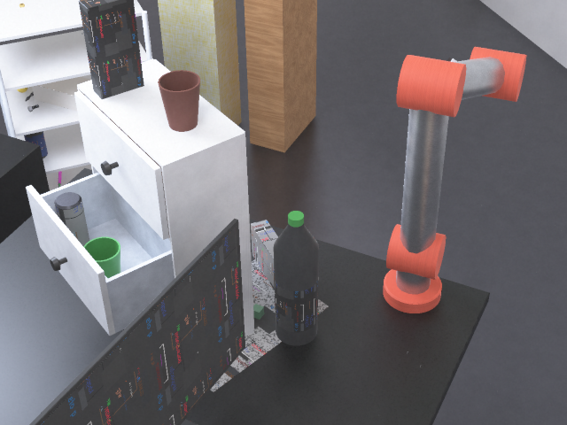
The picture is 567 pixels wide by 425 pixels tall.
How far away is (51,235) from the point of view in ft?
5.74

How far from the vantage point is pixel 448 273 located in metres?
3.42

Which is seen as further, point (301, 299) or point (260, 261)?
point (260, 261)

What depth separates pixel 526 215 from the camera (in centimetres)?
367.8

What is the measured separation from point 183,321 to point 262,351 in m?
0.40

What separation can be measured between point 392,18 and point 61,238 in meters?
3.65

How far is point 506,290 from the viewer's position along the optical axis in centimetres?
334.3

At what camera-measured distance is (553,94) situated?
14.398 ft

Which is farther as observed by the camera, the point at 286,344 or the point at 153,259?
the point at 286,344

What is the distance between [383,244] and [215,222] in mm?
1943

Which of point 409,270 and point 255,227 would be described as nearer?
point 409,270

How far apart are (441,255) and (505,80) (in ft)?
1.26

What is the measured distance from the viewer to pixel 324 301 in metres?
1.99

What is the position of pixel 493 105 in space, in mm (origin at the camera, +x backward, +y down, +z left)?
(-4316, -504, -989)

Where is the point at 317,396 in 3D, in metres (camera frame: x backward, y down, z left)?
(-1.784, 0.359, -0.067)

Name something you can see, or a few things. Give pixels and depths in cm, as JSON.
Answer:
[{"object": "can", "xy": [73, 215], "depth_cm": 177.3}, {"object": "cup", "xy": [181, 98], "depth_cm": 155.6}]

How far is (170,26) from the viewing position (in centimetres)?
384.9

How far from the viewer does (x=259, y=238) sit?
6.623 feet
